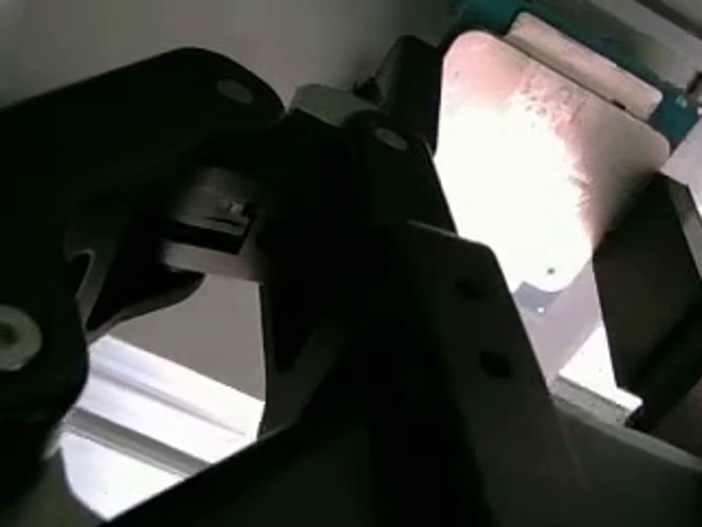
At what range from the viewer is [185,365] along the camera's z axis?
228 millimetres

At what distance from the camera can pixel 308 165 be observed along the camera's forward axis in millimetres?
115

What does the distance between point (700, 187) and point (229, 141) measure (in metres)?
0.112

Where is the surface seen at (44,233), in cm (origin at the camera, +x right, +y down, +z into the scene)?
(-2.7, -0.3, 8.3)

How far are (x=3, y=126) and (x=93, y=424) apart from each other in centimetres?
17.6

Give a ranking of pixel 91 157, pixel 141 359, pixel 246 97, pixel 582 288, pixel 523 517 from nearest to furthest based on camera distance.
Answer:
pixel 523 517
pixel 91 157
pixel 246 97
pixel 582 288
pixel 141 359

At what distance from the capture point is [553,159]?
0.148 meters

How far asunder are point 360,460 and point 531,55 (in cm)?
8.4

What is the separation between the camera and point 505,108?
143mm

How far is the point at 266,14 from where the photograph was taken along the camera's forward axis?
0.170 meters

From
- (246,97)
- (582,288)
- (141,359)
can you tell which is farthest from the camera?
(141,359)

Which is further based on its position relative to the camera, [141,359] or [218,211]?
[141,359]

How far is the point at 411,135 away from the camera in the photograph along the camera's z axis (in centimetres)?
11.8

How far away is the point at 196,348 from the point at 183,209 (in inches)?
4.67

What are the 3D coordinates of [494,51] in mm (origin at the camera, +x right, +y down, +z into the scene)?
(23, -34, 138)

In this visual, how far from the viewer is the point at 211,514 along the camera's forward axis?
0.069 m

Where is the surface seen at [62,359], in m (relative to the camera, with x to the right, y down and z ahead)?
(-0.022, 0.007, 0.072)

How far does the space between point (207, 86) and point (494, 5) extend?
5.3 cm

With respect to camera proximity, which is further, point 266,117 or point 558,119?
point 558,119

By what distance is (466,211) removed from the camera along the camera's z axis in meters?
0.155

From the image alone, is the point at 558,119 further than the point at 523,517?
Yes

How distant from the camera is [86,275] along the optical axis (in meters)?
0.097

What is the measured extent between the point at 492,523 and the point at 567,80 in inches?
3.65
